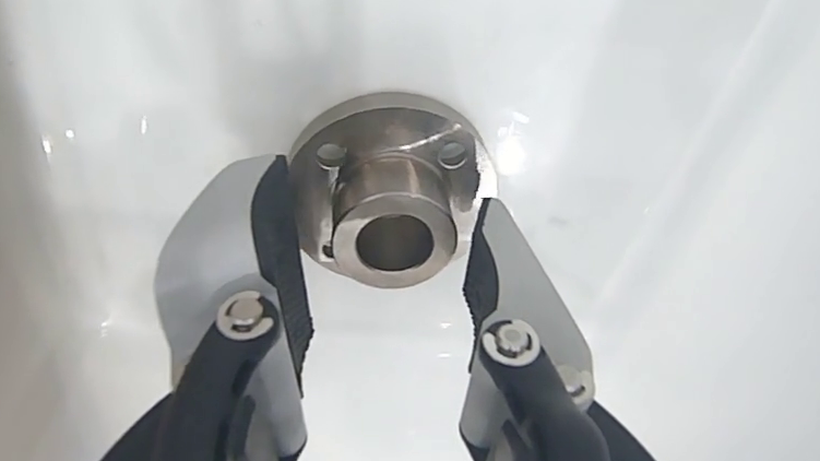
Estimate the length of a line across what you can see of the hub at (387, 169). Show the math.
Real span ≈ 4.9 cm
Edge pixels: (347, 276), (416, 96)
Apparent span = sqrt((416 - 347)^2 + (276 - 96)^2) = 193 px
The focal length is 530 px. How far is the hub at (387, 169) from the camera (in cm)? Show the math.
Distance from the camera = focal length * real span / apparent span = 530 * 4.9 / 193 = 13.5 cm
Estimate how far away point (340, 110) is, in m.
0.127
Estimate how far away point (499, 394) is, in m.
0.082
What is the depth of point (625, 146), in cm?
14.2
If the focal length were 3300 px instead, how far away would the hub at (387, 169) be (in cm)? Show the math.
Distance from the camera = focal length * real span / apparent span = 3300 * 4.9 / 193 = 83.8 cm
